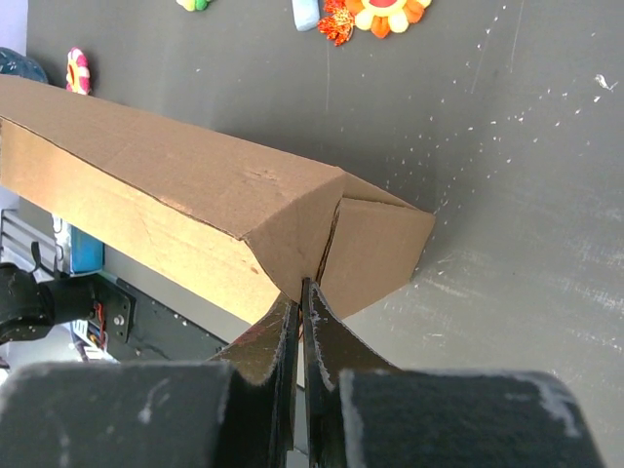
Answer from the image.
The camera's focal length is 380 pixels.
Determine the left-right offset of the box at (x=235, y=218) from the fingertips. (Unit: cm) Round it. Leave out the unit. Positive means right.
-2
